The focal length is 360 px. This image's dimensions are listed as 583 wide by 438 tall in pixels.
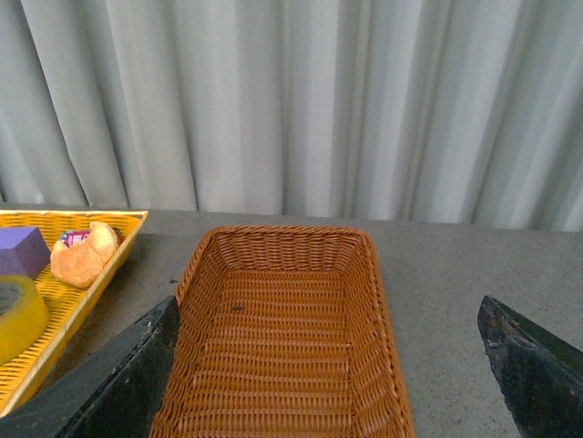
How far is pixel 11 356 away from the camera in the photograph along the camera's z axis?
405mm

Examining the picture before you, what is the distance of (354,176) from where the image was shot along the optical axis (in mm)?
704

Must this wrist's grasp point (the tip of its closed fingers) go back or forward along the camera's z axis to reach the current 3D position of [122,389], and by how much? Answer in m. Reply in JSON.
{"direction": "back", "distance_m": 0.029}

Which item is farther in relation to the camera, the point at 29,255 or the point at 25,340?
the point at 29,255

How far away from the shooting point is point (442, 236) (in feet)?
2.132

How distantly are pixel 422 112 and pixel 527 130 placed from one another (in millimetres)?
175

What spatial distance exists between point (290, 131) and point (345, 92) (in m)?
0.117

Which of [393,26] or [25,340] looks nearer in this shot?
[25,340]

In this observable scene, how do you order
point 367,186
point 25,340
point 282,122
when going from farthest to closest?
1. point 367,186
2. point 282,122
3. point 25,340

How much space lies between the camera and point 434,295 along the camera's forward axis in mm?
510

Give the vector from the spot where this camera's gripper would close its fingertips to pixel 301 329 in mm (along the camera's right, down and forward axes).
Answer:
(3, 106, 340)

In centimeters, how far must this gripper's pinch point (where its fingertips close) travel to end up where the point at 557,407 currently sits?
5.6

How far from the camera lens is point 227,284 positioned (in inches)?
20.25

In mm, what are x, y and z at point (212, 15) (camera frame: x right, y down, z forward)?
(-118, -310, 537)

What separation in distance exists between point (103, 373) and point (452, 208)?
702mm

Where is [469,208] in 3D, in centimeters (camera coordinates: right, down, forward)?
(33.7, -2.8, 68.6)

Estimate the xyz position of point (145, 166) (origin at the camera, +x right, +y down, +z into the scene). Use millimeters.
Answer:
(-270, -105, 666)

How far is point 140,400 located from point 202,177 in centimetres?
64.7

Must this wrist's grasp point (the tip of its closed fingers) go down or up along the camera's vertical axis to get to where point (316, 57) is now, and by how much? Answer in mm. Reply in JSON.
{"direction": "up", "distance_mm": 282}

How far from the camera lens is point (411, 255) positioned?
59.7cm

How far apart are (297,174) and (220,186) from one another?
0.487ft

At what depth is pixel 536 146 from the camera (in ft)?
1.963

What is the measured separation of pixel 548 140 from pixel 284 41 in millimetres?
459

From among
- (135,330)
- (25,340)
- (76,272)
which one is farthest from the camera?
(76,272)

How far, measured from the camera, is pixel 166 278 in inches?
21.42

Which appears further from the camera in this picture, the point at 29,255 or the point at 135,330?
the point at 29,255

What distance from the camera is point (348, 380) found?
38.1 centimetres
